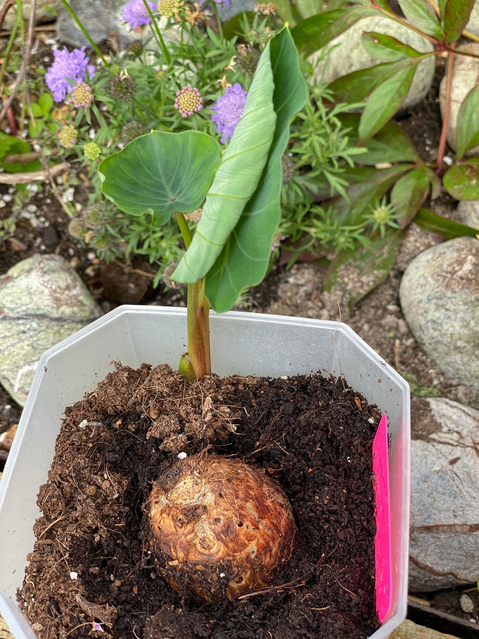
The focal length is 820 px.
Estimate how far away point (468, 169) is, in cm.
51.8
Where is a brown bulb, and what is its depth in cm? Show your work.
Pixel: (219, 527)
Opposite edges: (154, 482), (279, 568)
Size in the image = √((279 - 154)² + (568 - 482)²) = 152 px
True size ≈ 6.1 cm
Depth = focal length · true size / size in the image = 820 · 6.1 / 152 = 32.9 cm
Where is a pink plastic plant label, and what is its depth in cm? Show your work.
Pixel: (382, 520)
Opposite edges: (382, 416), (382, 621)
Size in the image = 621 - 416 = 205 px
True size ≈ 8.2 cm
Depth = focal length · true size / size in the image = 820 · 8.2 / 205 = 32.8 cm
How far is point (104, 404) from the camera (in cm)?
37.4
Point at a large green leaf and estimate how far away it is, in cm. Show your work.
Pixel: (267, 195)
Opposite edges: (228, 308), (288, 32)
Size in the image = √((288 - 228)² + (308 - 32)²) = 282 px
True size ≈ 10.4 cm
Depth = focal length · true size / size in the image = 820 · 10.4 / 282 = 30.2 cm
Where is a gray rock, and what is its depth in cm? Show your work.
Pixel: (364, 60)
Opposite edges: (313, 53), (434, 65)
Size in the image = √((434 - 313)² + (65 - 53)²) = 122 px
True size ≈ 8.2 cm
Depth = focal length · true size / size in the image = 820 · 8.2 / 122 = 55.1 cm
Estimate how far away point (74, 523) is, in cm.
34.2
